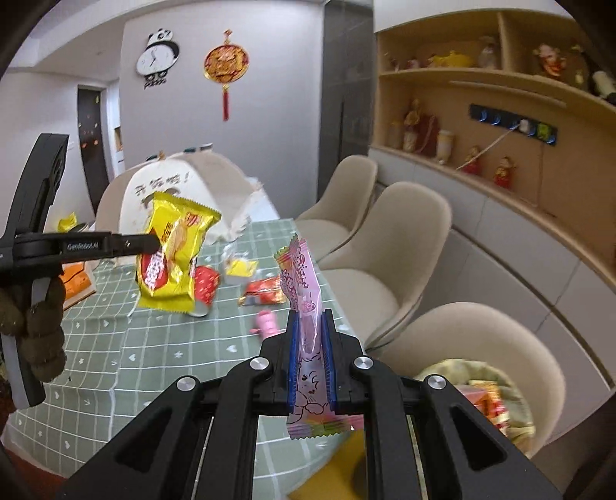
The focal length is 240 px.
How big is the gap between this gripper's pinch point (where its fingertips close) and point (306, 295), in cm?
1.6

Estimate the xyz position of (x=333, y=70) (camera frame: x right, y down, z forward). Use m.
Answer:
(0.195, -1.483, 1.432)

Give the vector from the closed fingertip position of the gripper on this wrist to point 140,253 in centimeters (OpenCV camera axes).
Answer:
(-15.8, -4.1, 5.2)

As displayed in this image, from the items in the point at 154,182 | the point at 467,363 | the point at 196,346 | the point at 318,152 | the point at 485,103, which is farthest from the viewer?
the point at 318,152

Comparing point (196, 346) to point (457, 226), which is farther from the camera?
point (457, 226)

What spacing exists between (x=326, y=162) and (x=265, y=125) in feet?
2.064

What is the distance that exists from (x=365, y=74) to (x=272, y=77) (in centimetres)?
88.7

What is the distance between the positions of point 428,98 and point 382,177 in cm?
60.4

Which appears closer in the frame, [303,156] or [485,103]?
[485,103]

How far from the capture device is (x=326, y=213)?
1527 mm

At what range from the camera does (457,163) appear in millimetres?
996

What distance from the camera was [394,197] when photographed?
3.045ft

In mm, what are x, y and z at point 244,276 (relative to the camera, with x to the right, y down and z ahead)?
(-136, 37, 488)

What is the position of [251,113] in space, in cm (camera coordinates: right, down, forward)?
(-48.3, -123.7, 170.7)

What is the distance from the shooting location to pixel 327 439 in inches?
9.82

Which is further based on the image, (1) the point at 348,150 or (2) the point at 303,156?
(2) the point at 303,156

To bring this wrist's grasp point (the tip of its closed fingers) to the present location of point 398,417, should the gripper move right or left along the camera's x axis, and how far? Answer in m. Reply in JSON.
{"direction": "right", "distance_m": 0.022}

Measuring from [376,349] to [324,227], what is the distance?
0.848m

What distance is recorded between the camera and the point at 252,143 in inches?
73.19

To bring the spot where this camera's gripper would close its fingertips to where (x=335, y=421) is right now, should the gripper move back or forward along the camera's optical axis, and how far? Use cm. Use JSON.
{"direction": "back", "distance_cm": 4.6}

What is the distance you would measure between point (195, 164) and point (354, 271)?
84.8cm

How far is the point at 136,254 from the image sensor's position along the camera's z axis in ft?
0.583

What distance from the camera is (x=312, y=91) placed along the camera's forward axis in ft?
5.685

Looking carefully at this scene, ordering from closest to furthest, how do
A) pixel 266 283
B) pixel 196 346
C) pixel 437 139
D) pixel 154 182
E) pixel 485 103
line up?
pixel 196 346, pixel 266 283, pixel 154 182, pixel 485 103, pixel 437 139

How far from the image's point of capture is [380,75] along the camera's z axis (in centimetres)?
100.9

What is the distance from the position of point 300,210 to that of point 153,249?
7.269ft

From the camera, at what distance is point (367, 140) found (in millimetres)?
1321
